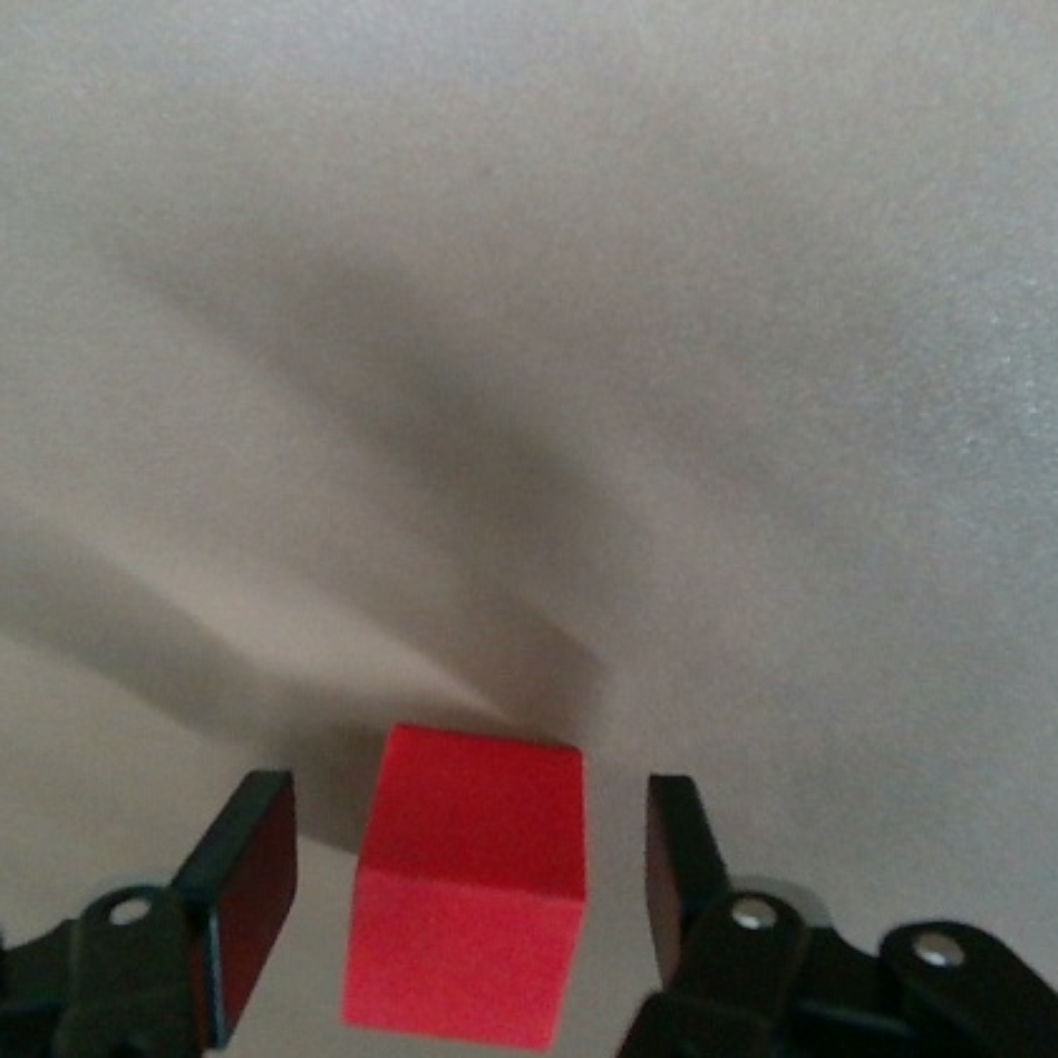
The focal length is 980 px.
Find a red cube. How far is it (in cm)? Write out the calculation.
Location: (469, 918)
Opposite edges: (450, 1037), (492, 738)
Apparent size = sqrt((492 - 450)^2 + (1037 - 738)^2) = 302 px
Real size: about 4.5 cm
Distance from the camera = focal length * real size / apparent size = 980 * 4.5 / 302 = 14.6 cm
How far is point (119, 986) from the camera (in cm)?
9.5
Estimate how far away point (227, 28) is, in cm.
12.0
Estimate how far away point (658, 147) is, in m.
0.123
